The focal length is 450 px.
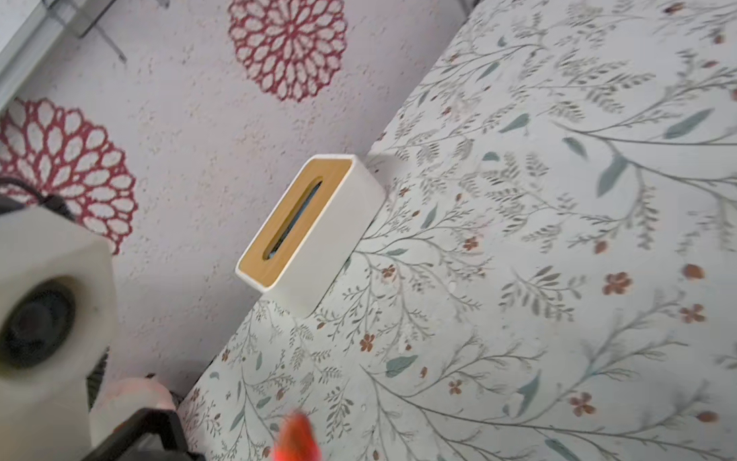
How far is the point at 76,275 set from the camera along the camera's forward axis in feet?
0.282

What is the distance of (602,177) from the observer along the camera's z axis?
365mm

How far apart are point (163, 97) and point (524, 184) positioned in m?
0.441

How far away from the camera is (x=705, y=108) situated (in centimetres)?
34.6

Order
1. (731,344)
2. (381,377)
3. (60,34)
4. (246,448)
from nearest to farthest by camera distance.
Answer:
(731,344) → (381,377) → (246,448) → (60,34)

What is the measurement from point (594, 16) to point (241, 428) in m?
0.538

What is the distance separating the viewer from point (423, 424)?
1.079 ft

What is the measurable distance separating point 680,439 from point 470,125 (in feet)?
1.165

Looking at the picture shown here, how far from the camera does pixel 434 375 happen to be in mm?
351

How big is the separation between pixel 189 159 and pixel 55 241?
1.816 feet

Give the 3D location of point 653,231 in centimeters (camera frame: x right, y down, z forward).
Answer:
(18.4, 0.3, 31.2)

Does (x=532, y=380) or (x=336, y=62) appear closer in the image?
(x=532, y=380)

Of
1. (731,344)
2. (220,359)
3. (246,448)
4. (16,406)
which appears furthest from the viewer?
(220,359)

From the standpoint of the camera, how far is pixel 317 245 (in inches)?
19.42

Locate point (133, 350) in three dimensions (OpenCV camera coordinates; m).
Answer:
(-0.338, 0.161, 0.607)

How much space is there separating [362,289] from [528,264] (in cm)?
17.4

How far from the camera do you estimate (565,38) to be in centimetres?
50.2

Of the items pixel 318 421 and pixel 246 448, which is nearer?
pixel 318 421

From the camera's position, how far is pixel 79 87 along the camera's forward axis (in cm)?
51.9

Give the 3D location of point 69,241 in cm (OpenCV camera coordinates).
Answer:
(-6.0, 0.2, 8.5)

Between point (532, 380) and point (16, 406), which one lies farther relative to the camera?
point (532, 380)

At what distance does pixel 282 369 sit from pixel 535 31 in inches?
17.72

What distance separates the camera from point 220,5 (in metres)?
0.583
